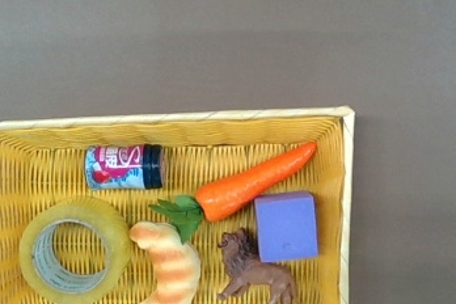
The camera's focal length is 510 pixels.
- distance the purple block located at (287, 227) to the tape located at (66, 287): 24.8 cm.
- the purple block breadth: 5.9 cm.
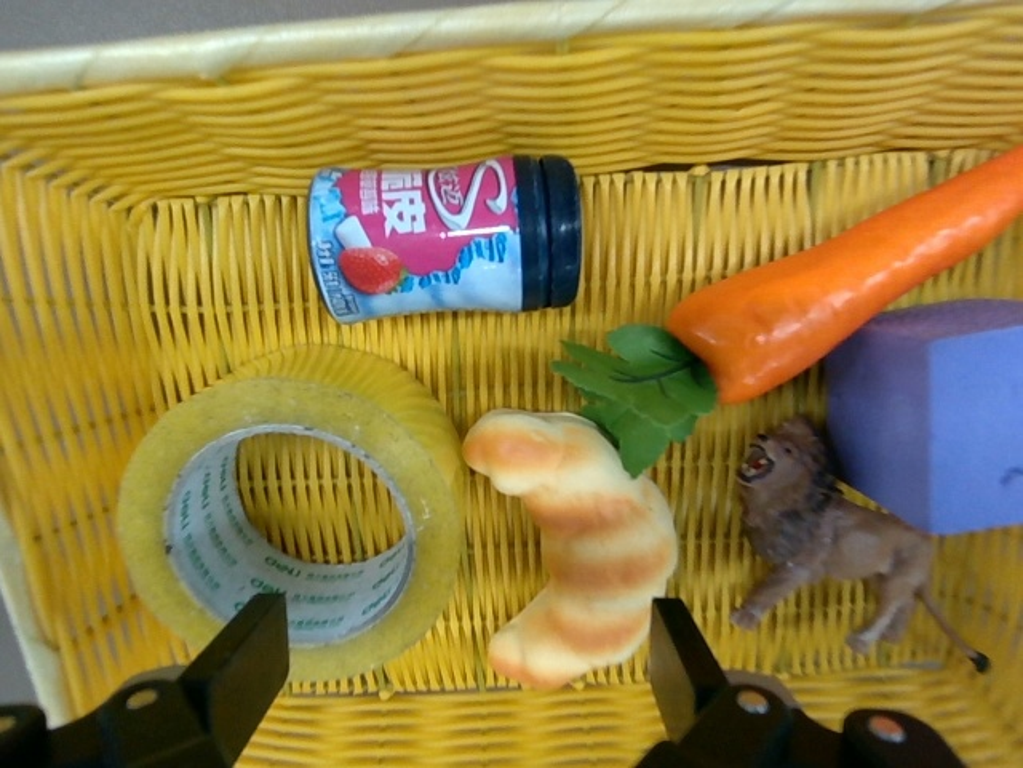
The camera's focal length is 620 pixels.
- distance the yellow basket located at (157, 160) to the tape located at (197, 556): 13.1 cm.
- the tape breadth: 10.9 cm.
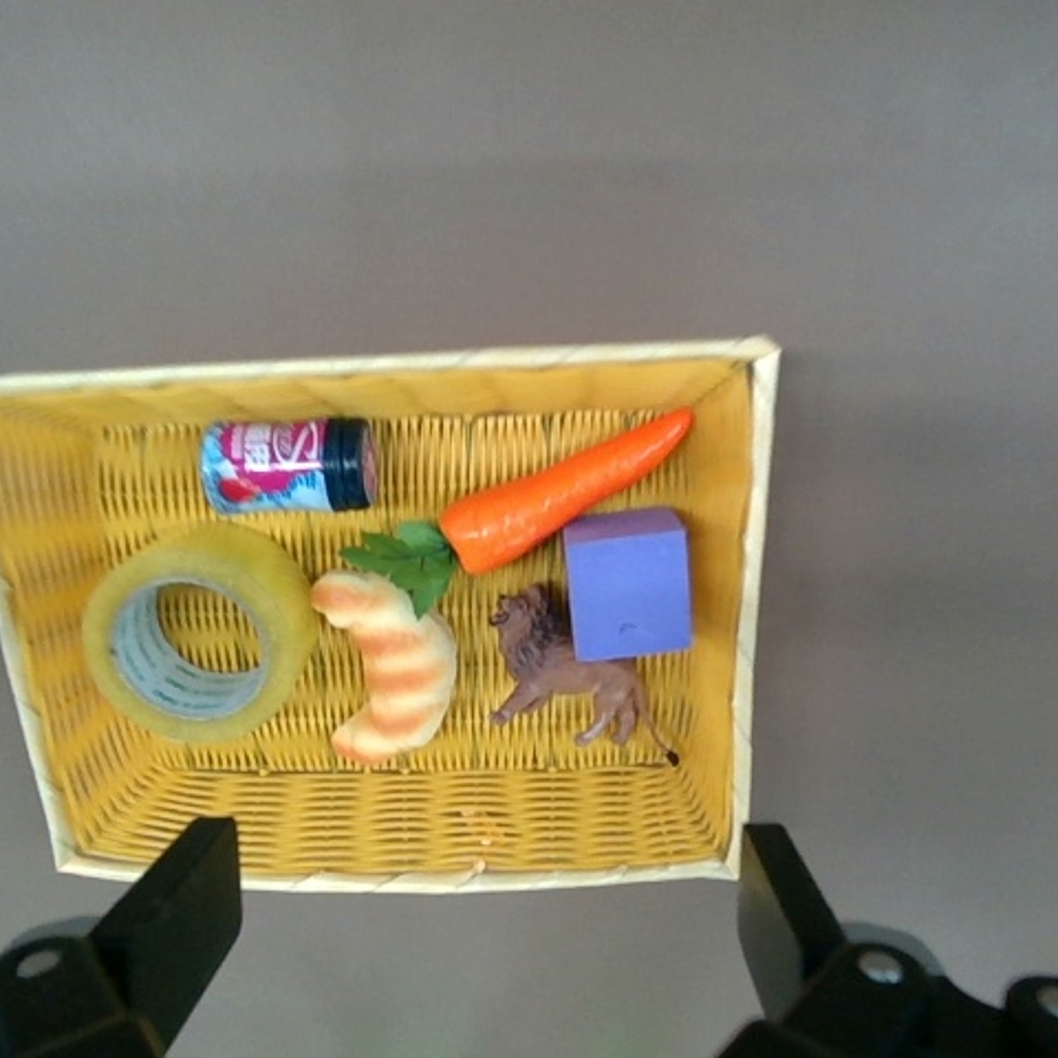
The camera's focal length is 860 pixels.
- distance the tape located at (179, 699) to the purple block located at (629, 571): 25.6 cm.
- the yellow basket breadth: 38.4 cm.
